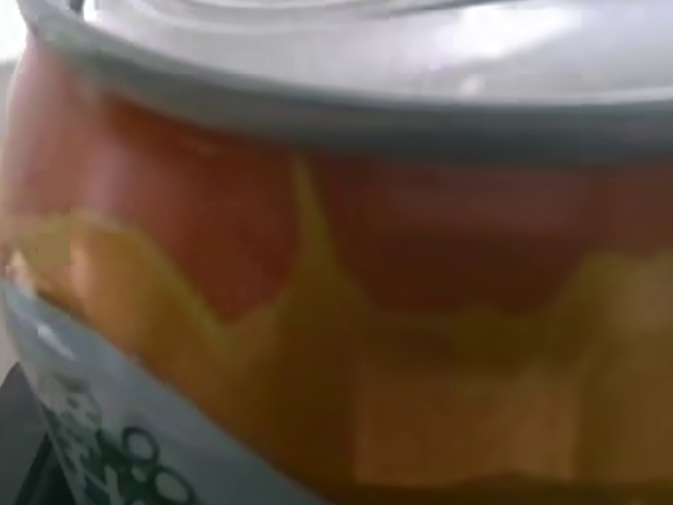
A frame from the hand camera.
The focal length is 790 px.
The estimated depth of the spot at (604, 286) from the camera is 2.5 inches.
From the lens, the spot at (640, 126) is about 2.8 inches away.
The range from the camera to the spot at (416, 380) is 2.1 inches.
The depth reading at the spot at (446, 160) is 3.0 inches.
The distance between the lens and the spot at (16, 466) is 2.5 inches.
